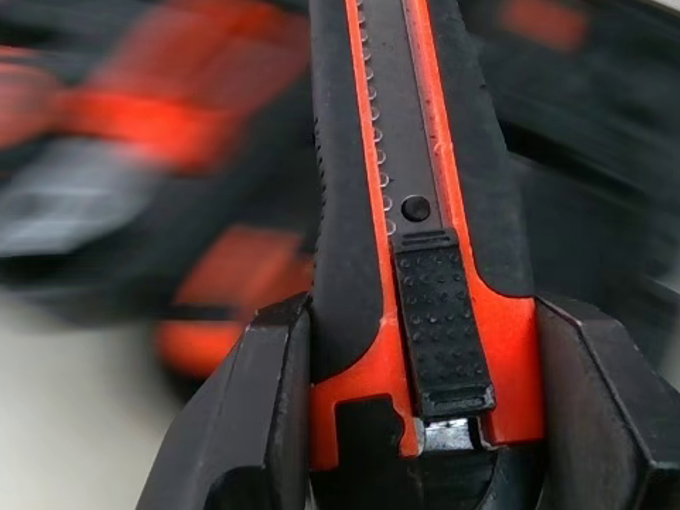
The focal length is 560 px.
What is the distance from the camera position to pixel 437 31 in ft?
0.405

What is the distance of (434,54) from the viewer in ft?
0.396

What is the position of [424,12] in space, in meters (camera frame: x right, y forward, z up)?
(0.019, 0.127, 0.055)

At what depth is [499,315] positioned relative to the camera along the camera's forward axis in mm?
92

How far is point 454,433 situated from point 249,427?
3.6 cm

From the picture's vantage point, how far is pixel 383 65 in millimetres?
121

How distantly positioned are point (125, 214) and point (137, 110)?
4.4cm

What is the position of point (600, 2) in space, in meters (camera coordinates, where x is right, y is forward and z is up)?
(0.115, 0.244, 0.112)

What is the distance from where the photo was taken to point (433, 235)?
9.8 cm

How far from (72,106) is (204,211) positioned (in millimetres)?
72

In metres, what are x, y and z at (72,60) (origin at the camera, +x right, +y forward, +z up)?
(-0.100, 0.217, 0.073)

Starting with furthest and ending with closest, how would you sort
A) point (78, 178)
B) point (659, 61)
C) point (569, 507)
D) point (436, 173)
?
point (659, 61) > point (78, 178) > point (436, 173) > point (569, 507)

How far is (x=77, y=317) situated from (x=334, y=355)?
107mm

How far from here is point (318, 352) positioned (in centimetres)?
9.2

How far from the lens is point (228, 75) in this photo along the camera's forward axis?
0.697ft

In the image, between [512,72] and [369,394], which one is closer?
[369,394]

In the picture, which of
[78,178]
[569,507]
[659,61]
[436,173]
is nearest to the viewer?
[569,507]

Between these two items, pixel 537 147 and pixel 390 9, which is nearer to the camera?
pixel 390 9

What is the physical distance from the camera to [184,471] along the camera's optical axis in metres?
0.061

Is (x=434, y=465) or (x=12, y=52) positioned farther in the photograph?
(x=12, y=52)

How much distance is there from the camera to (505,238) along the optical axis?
99mm

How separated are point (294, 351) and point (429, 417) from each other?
2.3 cm

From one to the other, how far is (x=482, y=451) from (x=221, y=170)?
13.1 cm
